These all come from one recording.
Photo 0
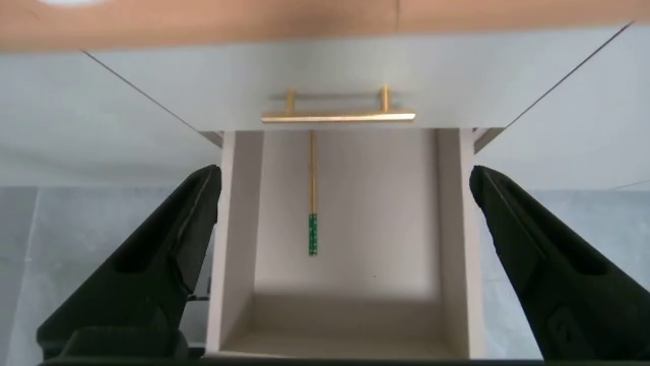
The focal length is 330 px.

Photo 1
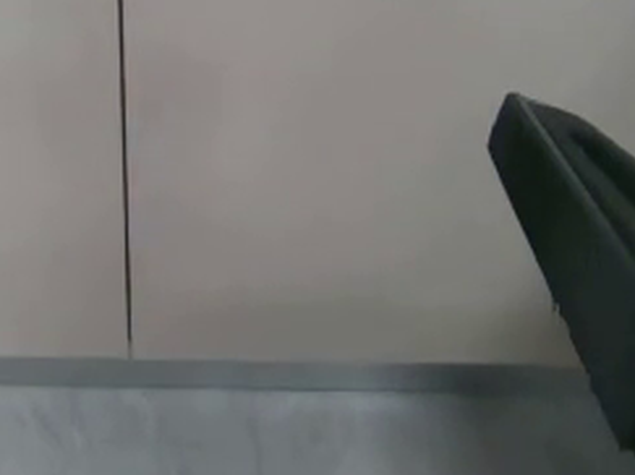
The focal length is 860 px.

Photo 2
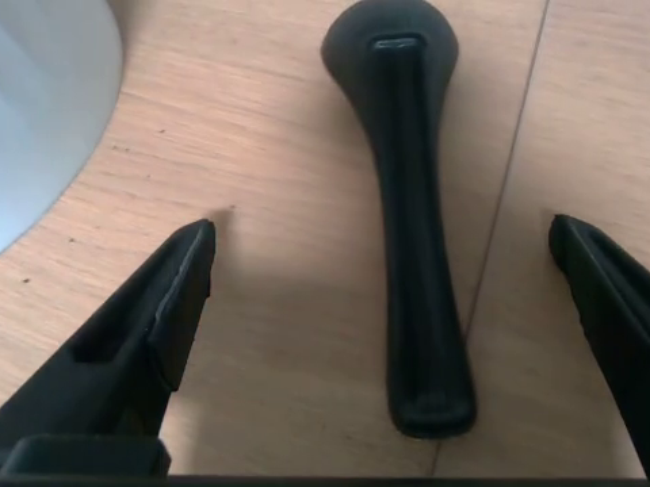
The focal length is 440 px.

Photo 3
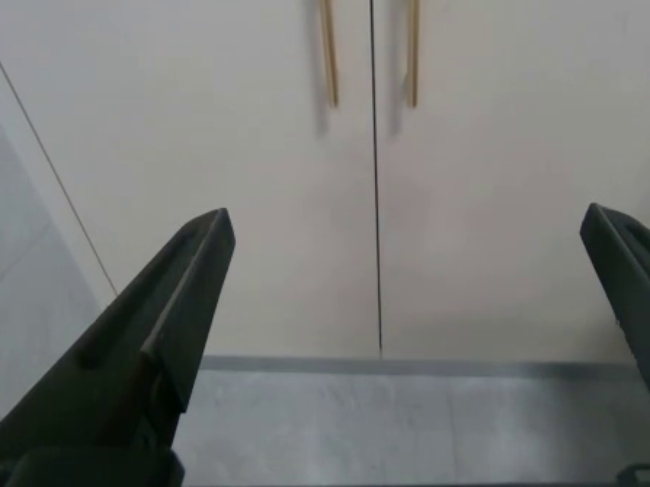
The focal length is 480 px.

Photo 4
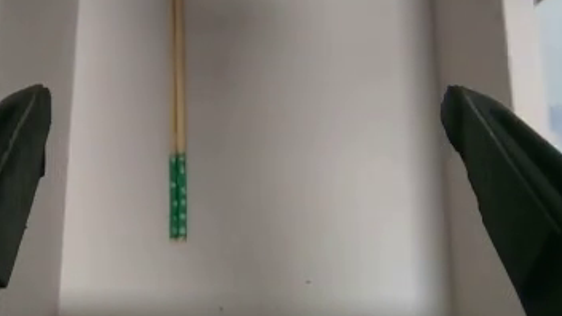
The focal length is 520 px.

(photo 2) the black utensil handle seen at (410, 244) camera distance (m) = 0.120
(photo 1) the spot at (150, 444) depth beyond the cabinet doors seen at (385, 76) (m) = 0.242
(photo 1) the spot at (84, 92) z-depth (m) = 0.538
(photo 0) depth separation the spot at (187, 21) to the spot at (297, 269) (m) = 0.343
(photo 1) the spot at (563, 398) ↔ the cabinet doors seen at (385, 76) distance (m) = 0.461
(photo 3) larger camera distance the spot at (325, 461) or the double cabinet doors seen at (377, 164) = spot at (325, 461)
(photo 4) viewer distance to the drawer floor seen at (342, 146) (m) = 0.420
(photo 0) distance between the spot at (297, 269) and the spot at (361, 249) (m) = 0.112
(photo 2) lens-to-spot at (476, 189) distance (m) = 0.136
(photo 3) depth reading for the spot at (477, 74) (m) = 0.448
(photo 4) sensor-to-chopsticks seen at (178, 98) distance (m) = 0.421
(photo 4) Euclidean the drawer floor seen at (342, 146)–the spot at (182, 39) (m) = 0.158
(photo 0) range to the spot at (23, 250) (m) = 1.003
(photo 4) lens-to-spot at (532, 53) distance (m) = 0.289
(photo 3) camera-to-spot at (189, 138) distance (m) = 0.531
